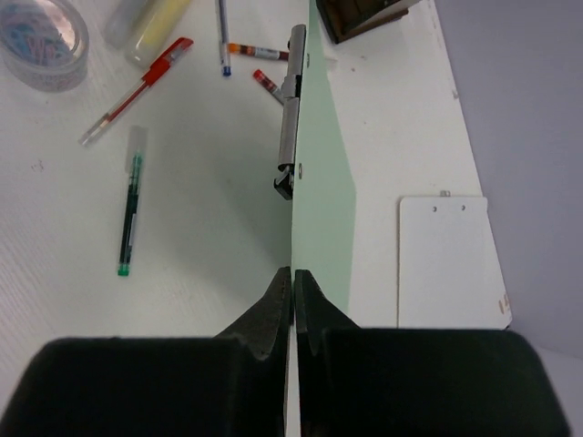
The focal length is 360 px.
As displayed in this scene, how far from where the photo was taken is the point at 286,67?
41.9 centimetres

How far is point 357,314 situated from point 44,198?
0.378 m

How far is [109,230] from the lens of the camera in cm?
32.7

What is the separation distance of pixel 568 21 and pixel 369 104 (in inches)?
10.25

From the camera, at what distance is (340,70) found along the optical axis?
461mm

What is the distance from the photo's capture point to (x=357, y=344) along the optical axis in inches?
1.34

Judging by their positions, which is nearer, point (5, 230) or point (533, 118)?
point (5, 230)

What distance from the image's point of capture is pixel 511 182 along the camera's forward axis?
0.585 metres

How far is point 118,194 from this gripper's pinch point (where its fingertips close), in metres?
0.249

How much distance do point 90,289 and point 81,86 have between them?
18.1 cm

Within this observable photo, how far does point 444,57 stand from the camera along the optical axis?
0.567 m

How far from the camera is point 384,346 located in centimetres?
3.4

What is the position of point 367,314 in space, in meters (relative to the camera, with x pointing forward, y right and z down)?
(0.494, 0.099, 0.129)

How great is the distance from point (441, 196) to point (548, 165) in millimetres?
158

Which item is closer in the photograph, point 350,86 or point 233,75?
point 233,75

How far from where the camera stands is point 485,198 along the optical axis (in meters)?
0.630

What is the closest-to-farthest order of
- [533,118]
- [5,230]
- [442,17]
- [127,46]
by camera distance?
[5,230]
[127,46]
[533,118]
[442,17]

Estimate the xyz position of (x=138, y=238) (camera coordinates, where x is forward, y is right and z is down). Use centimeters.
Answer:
(34.0, -15.0, 1.6)

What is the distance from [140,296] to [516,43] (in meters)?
0.579

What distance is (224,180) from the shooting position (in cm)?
38.4

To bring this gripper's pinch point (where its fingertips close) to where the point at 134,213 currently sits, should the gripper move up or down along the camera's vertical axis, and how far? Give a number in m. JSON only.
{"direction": "up", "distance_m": 0.030}

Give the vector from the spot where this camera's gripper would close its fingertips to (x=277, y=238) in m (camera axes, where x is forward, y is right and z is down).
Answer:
(0.269, -0.020, -0.002)

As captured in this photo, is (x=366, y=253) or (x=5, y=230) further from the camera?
(x=366, y=253)

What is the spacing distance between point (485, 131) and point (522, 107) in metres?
0.065

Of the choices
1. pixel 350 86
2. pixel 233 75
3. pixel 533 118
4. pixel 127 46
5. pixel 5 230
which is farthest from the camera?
pixel 533 118

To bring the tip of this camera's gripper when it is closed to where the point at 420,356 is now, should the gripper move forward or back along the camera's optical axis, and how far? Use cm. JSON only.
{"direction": "back", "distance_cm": 11.6}

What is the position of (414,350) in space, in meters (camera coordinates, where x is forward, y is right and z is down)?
(0.033, 0.011, 0.012)
